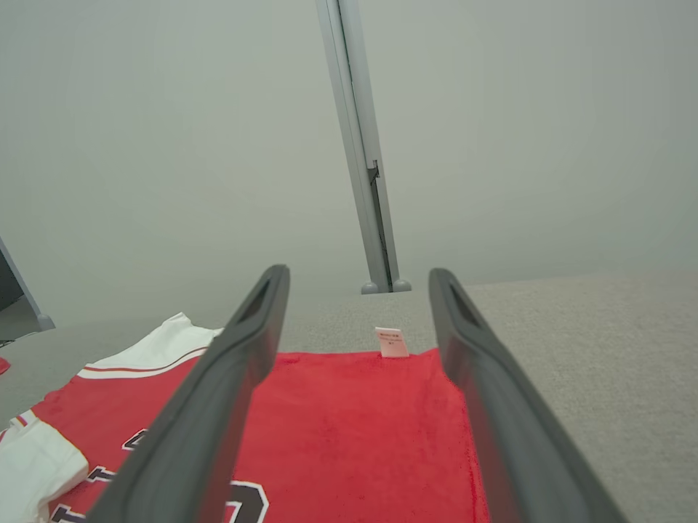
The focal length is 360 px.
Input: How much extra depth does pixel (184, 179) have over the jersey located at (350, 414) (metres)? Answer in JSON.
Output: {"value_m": 0.49}
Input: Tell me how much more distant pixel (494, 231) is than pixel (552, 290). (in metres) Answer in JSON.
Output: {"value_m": 0.28}
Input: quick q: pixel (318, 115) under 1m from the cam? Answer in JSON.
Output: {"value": true}
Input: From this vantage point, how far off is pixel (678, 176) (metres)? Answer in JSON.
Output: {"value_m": 0.57}
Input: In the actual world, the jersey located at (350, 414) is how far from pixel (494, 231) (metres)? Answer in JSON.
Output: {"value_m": 0.52}
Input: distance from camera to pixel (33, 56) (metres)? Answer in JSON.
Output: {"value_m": 0.71}
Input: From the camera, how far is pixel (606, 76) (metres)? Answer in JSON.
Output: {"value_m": 0.54}
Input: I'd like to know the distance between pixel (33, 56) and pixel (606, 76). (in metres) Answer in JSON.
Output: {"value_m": 1.09}
